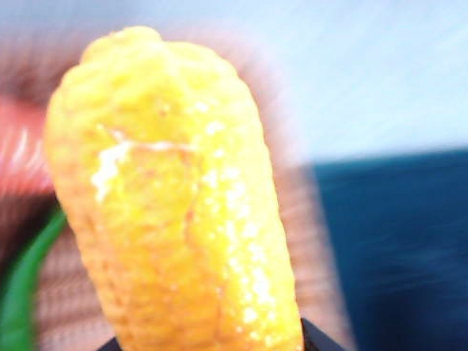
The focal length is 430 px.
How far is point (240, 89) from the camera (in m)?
0.087
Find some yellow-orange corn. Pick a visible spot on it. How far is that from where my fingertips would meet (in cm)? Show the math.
Where the fingertips would meet: at (225, 331), depth ≈ 12.3 cm
Yellow-orange corn: at (159, 156), depth ≈ 7.8 cm
Forward = object depth - fingertip depth = 7.8 - 12.3 = -4.5 cm
Right of the fingertips ≈ -1.2 cm
Down from the fingertips ≈ -4.3 cm
Straight-line distance = sqrt(forward^2 + right^2 + down^2) = sqrt((-4.5)^2 + (-1.2)^2 + (-4.3)^2) = 6.3 cm
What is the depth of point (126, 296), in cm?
8.4
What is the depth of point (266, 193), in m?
0.090
